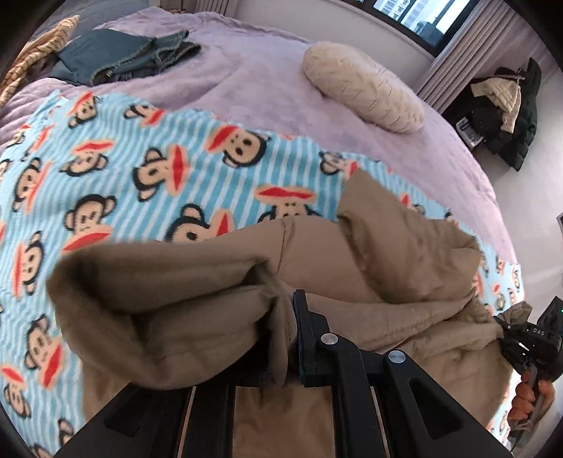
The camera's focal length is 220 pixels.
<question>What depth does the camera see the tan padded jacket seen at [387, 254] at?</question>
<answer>177 millimeters</answer>
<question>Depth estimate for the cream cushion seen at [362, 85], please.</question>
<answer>346 millimeters</answer>
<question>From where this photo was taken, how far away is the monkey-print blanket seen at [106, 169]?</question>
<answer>183 millimeters</answer>
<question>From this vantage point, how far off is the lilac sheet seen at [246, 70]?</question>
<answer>373 millimeters</answer>
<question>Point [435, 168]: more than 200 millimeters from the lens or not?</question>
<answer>Yes</answer>
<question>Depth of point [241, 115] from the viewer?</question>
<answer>291 millimeters</answer>
